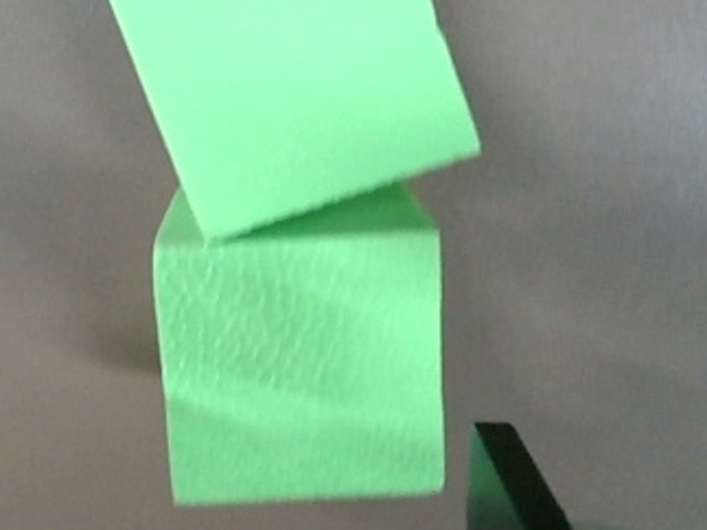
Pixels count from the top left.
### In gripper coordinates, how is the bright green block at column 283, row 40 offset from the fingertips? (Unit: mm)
right 12, up 82, forward 11

